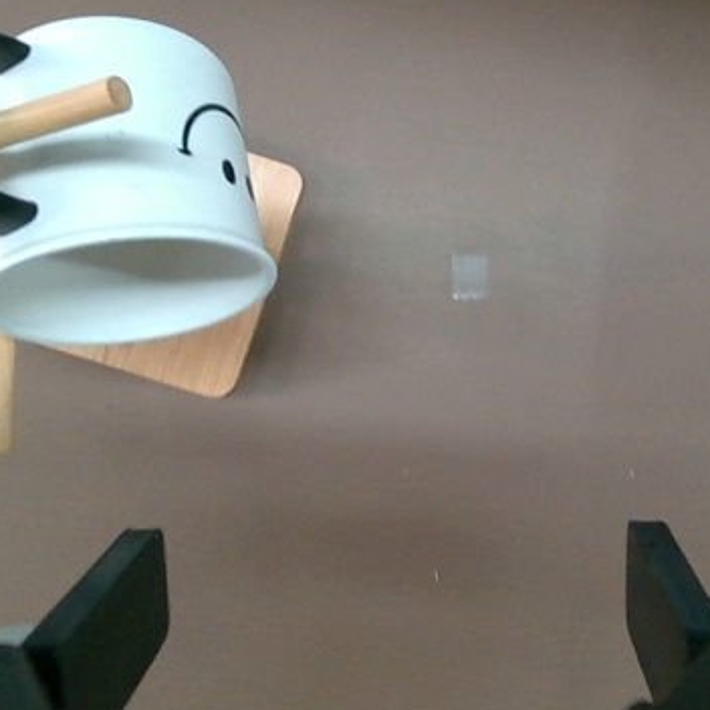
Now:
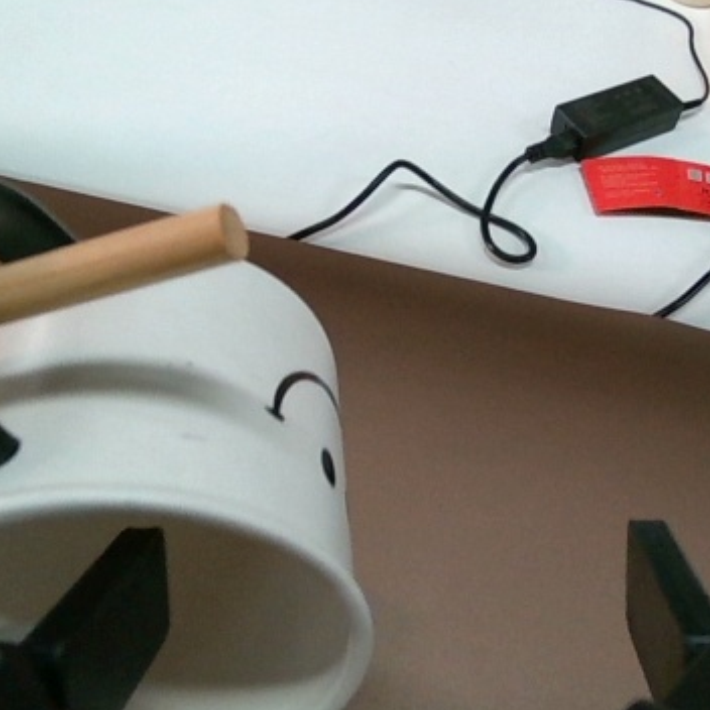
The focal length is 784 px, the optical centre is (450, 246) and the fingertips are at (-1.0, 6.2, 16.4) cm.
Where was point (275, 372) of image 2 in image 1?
[180, 117]
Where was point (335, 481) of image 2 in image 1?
[236, 179]
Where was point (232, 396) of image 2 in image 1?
[154, 148]
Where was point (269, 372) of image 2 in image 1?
[175, 119]
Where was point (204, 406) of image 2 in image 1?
[138, 161]
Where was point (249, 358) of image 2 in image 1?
[159, 113]
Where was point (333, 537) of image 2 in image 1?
[240, 219]
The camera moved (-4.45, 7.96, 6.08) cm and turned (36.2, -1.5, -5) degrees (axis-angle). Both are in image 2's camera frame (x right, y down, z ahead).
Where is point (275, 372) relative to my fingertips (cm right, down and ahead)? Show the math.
Match in image 1: (180, 117)
Lens distortion: small
With the camera's turn undone = (180, 117) rotated by (-36.2, 1.5, 5) degrees = (169, 615)
Disparity in y = 615 − 372 = 243 px
Pixels from centre = 615 − 246 = 369 px
Depth = (focal length × move down − pixels from centre × move ahead) / disparity = (784 × 7.96 − 369 × 6.08) / 243 = (6240.64 − 2243.52) / 243 = 3997.12 / 243 = 16.4 cm
Right of the camera = (x − centre x) × depth / focal length = (275 − 450) × 16.4 / 784 = -3.7 cm
Down from the camera = (y − centre y) × depth / focal length = (372 − 246) × 16.4 / 784 = 2.6 cm
Offset = (right, down, depth) − fingertips = (-3.7, 2.6, 16.4) − (-1.0, 6.2, 16.4) = (-2.7, -3.6, 0.0) cm
Would closing now pinch that exact spot? no
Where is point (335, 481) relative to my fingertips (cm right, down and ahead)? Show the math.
Match in image 1: (236, 179)
Lens distortion: small
With the camera's turn undone = (236, 179) rotated by (-36.2, 1.5, 5) degrees = (210, 698)
Disparity in y = 698 − 481 = 217 px
Pixels from centre = 698 − 246 = 452 px
Depth = (focal length × move down − pixels from centre × move ahead) / disparity = (784 × 7.96 − 452 × 6.08) / 217 = (6240.64 − 2748.16) / 217 = 3492.48 / 217 = 16.1 cm
Right of the camera = (x − centre x) × depth / focal length = (335 − 450) × 16.1 / 784 = -2.4 cm
Down from the camera = (y − centre y) × depth / focal length = (481 − 246) × 16.1 / 784 = 4.8 cm
Offset = (right, down, depth) − fingertips = (-2.4, 4.8, 16.1) − (-1.0, 6.2, 16.4) = (-1.4, -1.4, -0.3) cm
Would closing now pinch that exact spot? maybe
